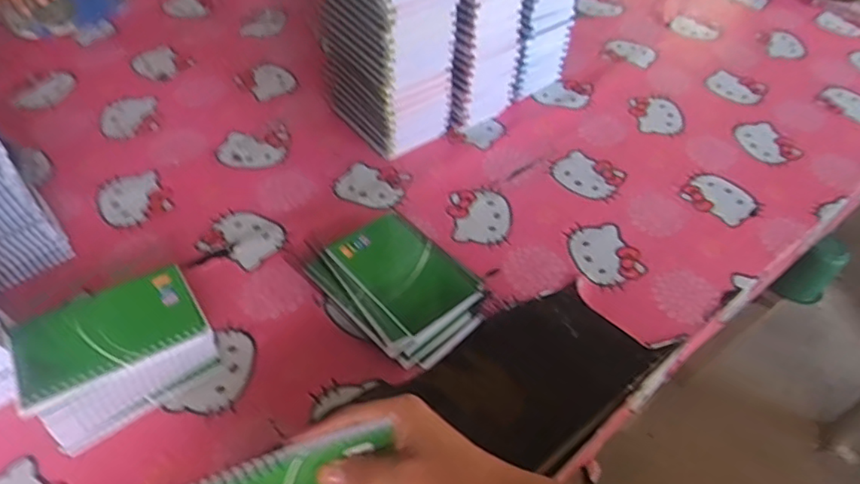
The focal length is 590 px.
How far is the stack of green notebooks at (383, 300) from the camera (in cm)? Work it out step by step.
Endpoints: (315, 248), (433, 356)
Real size ≈ 15.2 cm
Size in the image = √((433 − 315)² + (356 − 248)²) = 160 px
Depth = focal length × real size ÷ size in the image = 590 × 15.2 ÷ 160 = 56.0 cm
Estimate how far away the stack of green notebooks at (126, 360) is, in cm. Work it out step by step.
Endpoints: (17, 410), (202, 310)
Real size ≈ 17.2 cm
Size in the image = √((202 − 17)² + (410 − 310)²) = 210 px
Depth = focal length × real size ÷ size in the image = 590 × 17.2 ÷ 210 = 48.3 cm
